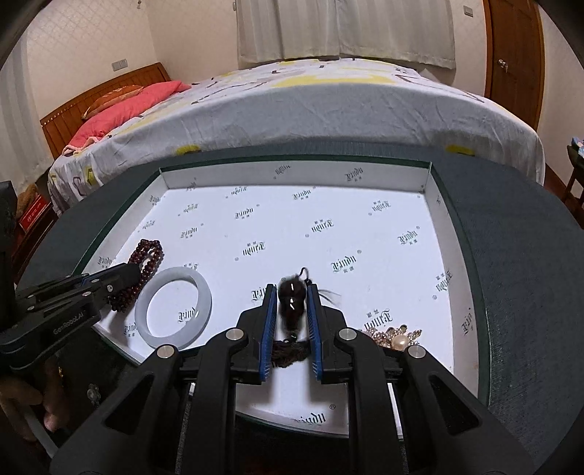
How far back from the lens is the spot at (172,283)?
6.5 inches
How far away does the spot at (237,60) sit from the point where this was shot?
55.1 inches
What's the depth of the tassel at (290,297) in this frame?
4.7 inches
Tell me if the spot at (197,216) is beyond 20 inches from the camera. Answer yes or no.
no
Which of the two, the spot at (395,310) or the spot at (454,151), is further from the camera?
the spot at (454,151)
How far away does the spot at (161,129) sit from the point where this was shot?
17.5 inches
Does the gap between the lens and the spot at (135,326) exceed 10 inches? Answer yes or no.
no
